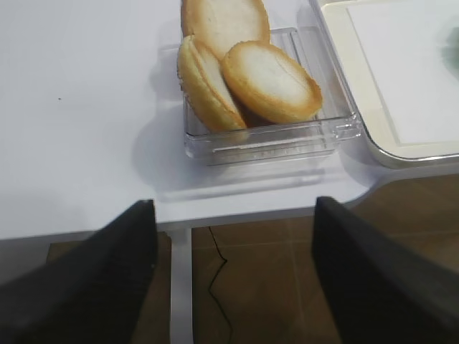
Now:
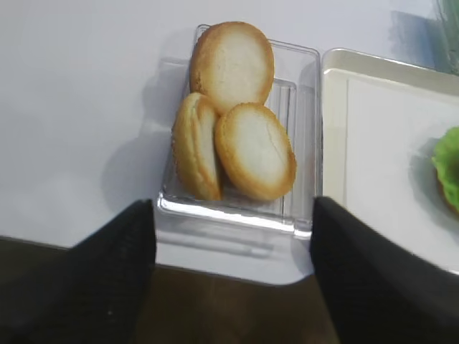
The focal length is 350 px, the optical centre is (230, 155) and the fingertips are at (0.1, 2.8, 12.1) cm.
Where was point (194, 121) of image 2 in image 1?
[194, 53]
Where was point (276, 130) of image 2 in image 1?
[286, 61]
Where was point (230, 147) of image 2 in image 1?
[241, 77]
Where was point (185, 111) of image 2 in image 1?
[182, 47]
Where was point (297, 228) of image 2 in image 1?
[341, 136]
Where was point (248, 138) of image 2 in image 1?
[258, 69]
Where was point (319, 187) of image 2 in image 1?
[351, 97]
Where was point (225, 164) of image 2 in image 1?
[242, 95]
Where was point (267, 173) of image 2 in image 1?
[289, 95]
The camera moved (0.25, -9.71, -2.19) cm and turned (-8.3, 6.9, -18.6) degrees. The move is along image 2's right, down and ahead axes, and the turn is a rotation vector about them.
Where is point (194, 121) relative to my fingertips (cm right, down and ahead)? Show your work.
Same point in image 1: (194, 53)
Lens distortion: small
With the camera's turn undone = (194, 53) rotated by (8.3, -6.9, 18.6) degrees = (194, -20)
Shift in y = -20 − 121 = -141 px
Pixels from centre = -20 − 155 = -175 px
Depth = (focal length × move down − pixels from centre × move ahead) / shift = (350 × (-9.71) − (-175) × (-2.19)) / (-141) = (-3398.5 − 383.25) / (-141) = -3781.75 / (-141) = 26.8 cm
Right of the camera = (x − centre x) × depth / focal length = (194 − 230) × 26.8 / 350 = -2.8 cm
Down from the camera = (y − centre y) × depth / focal length = (121 − 155) × 26.8 / 350 = -2.6 cm
Offset = (right, down, depth) − fingertips = (-2.8, -2.6, 26.8) − (0.1, 2.8, 12.1) = (-2.9, -5.4, 14.7) cm
Would the fingertips close on that exact spot? no
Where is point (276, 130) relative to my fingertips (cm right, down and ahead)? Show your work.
Same point in image 1: (286, 61)
Lens distortion: small
With the camera's turn undone = (286, 61) rotated by (8.3, -6.9, 18.6) degrees = (282, 24)
Shift in y = 24 − 130 = -106 px
Pixels from centre = 24 − 155 = -131 px
Depth = (focal length × move down − pixels from centre × move ahead) / shift = (350 × (-9.71) − (-131) × (-2.19)) / (-106) = (-3398.5 − 286.89) / (-106) = -3685.39 / (-106) = 34.8 cm
Right of the camera = (x − centre x) × depth / focal length = (276 − 230) × 34.8 / 350 = 4.6 cm
Down from the camera = (y − centre y) × depth / focal length = (130 − 155) × 34.8 / 350 = -2.5 cm
Offset = (right, down, depth) − fingertips = (4.6, -2.5, 34.8) − (0.1, 2.8, 12.1) = (4.5, -5.3, 22.7) cm
Would the fingertips close on that exact spot? no
